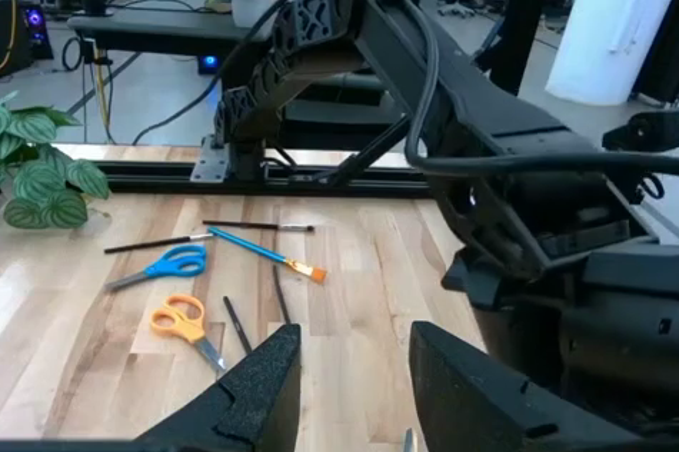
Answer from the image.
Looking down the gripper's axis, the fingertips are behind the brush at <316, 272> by 41.7cm.
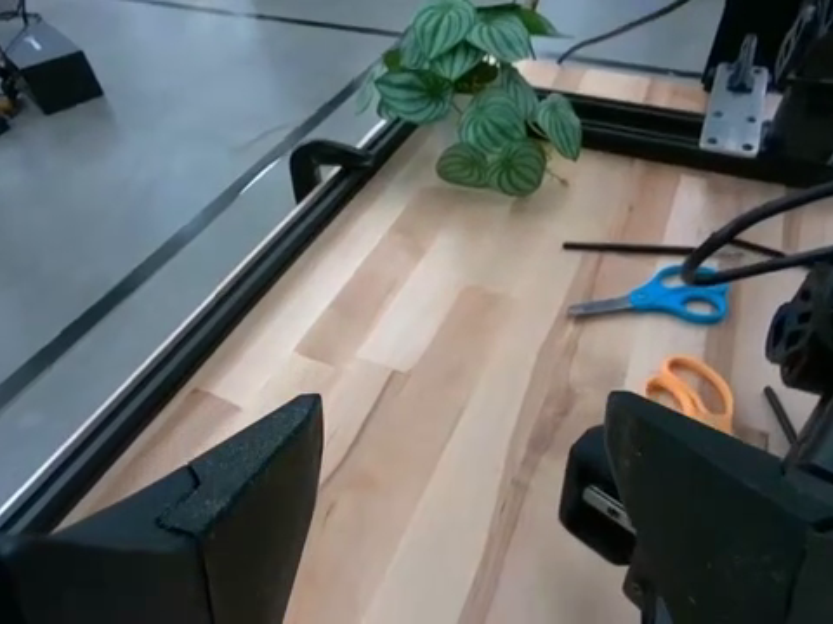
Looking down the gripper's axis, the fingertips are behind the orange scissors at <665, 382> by 23.0cm.
